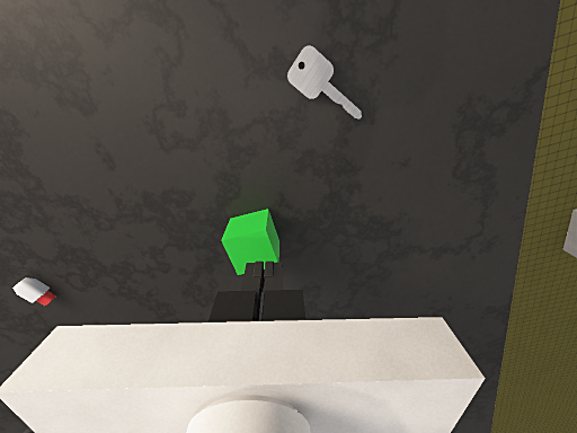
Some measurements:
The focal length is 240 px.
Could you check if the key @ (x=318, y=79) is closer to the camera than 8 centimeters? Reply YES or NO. NO
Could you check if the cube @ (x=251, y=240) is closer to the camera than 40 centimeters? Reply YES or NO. YES
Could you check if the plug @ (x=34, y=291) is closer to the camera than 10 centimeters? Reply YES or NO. NO
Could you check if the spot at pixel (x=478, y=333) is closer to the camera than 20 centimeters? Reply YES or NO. NO
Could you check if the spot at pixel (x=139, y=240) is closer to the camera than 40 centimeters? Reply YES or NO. YES
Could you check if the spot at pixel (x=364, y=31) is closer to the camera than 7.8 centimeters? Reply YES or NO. NO
